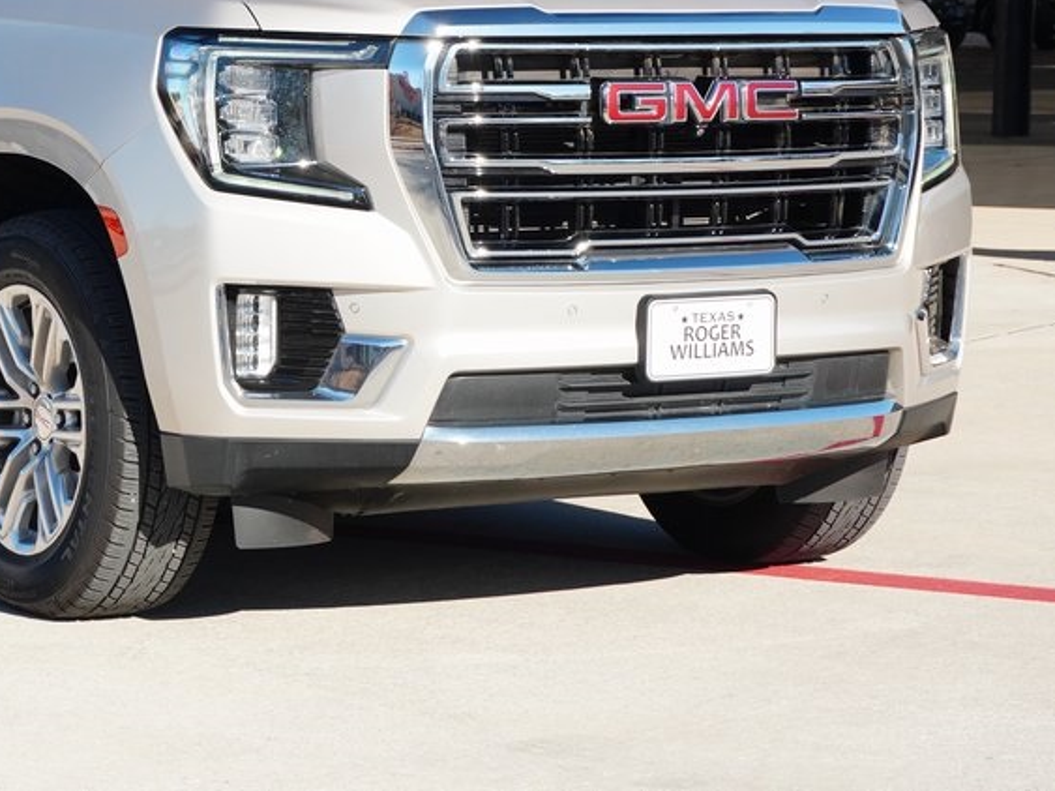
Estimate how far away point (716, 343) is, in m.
7.39
